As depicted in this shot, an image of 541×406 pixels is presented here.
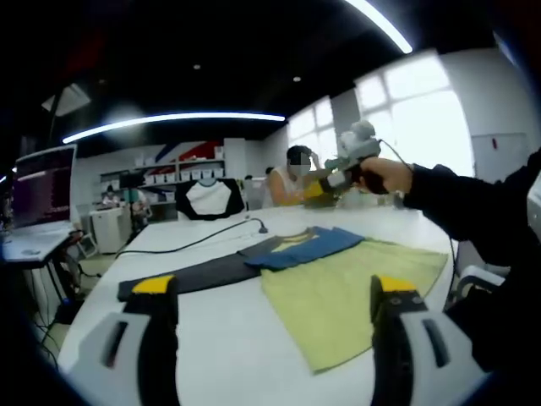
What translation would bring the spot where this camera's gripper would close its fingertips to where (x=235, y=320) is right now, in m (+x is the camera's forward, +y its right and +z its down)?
(0.072, -0.053, 0.115)

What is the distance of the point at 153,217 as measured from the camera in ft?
13.303

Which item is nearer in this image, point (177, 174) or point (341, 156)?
point (341, 156)

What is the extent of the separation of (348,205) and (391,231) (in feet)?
1.755

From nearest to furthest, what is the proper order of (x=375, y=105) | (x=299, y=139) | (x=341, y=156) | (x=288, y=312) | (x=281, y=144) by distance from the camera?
(x=288, y=312)
(x=341, y=156)
(x=375, y=105)
(x=299, y=139)
(x=281, y=144)

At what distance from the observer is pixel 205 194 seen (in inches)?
46.01

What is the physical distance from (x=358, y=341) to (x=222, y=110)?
14.168 feet

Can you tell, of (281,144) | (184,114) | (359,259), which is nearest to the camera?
(359,259)

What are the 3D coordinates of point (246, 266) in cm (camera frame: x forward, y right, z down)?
(37.2, -6.5, 14.6)

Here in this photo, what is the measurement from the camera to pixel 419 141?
1.686m

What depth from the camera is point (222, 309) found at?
0.222m

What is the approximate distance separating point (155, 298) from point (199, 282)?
26.4 cm

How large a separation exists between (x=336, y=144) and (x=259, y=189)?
2071 millimetres

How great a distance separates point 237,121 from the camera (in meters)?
4.781

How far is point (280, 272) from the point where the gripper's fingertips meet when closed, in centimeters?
22.7

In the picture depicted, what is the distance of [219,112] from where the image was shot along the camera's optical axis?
3.328 meters

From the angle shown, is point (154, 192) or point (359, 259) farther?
point (154, 192)

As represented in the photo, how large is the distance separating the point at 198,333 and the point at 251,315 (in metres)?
0.081

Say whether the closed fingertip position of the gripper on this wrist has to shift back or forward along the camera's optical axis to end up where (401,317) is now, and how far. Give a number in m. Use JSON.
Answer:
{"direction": "back", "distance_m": 0.074}

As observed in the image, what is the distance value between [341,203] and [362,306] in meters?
0.937

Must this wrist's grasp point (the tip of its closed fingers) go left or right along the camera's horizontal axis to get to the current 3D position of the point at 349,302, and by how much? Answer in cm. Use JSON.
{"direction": "right", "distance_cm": 11.1}

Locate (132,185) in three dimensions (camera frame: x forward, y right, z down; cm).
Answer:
(271.9, -292.7, -29.9)

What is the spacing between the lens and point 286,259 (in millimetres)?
386

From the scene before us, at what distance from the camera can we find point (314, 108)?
11.516 feet

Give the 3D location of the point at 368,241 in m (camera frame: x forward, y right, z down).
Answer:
(0.429, 0.254, 0.113)

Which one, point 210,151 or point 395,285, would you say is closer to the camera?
point 395,285

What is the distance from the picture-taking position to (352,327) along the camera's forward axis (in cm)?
15.9
